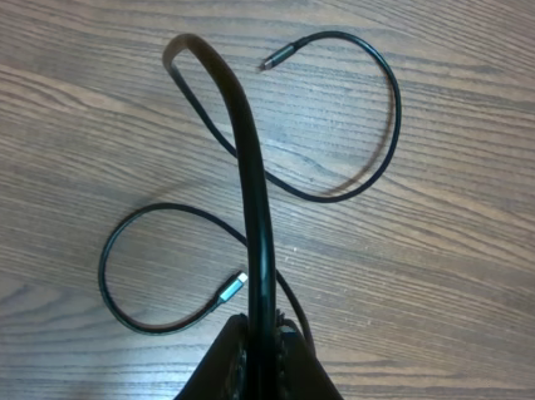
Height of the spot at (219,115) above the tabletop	0 centimetres
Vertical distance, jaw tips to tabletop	25 centimetres
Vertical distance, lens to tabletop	34 centimetres
